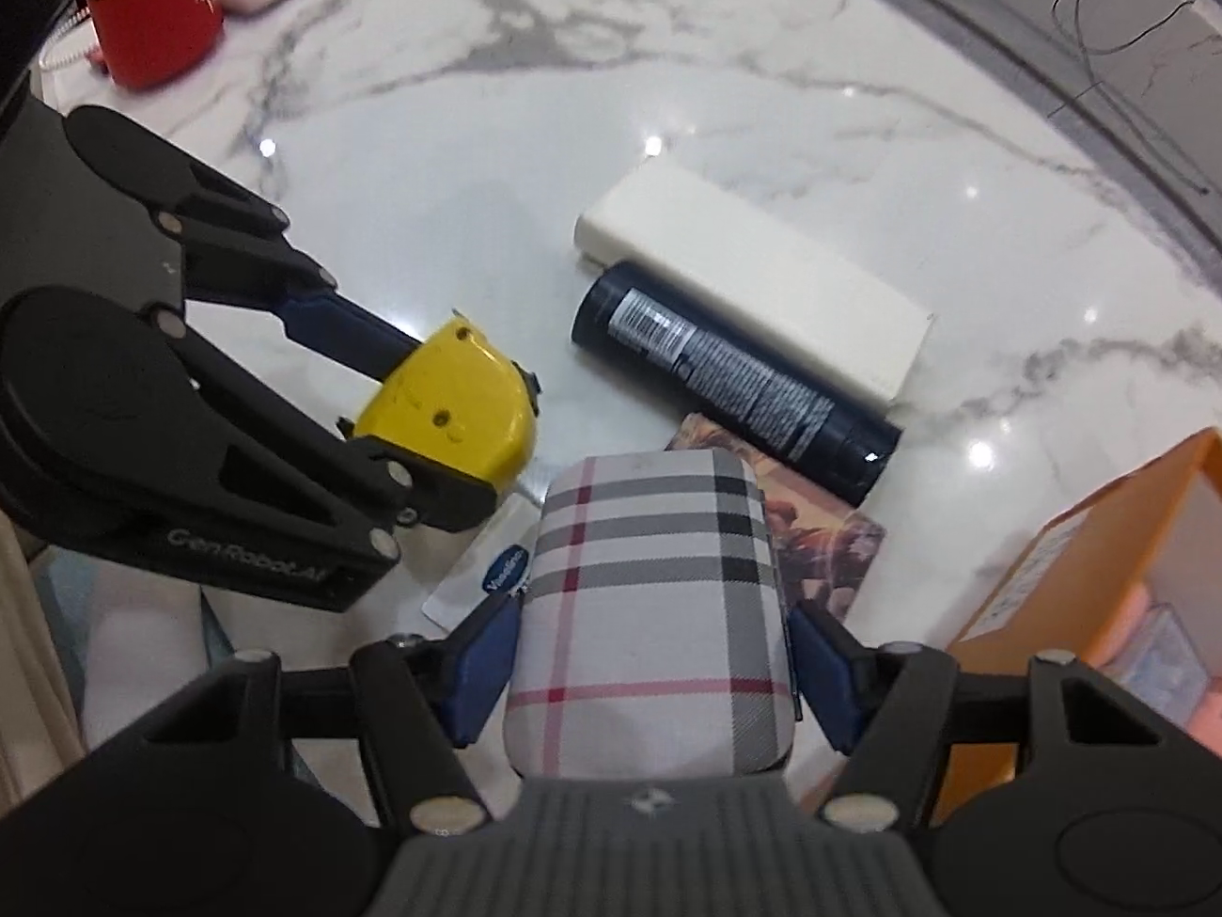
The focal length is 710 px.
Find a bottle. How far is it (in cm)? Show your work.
Pixel: (633, 319)
Opposite edges: (588, 293), (882, 470)
Apparent span = √((882 - 588)² + (470 - 293)²) = 343 px
Physical span ≈ 13.5 cm
Distance from the camera = focal length · physical span / apparent span = 710 · 13.5 / 343 = 27.9 cm
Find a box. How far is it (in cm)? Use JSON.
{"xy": [1192, 527], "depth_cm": 20.5}
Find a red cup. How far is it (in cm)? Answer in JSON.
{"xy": [158, 22], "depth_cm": 31.8}
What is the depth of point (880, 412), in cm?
27.8
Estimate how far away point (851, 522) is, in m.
0.257
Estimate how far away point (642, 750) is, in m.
0.112
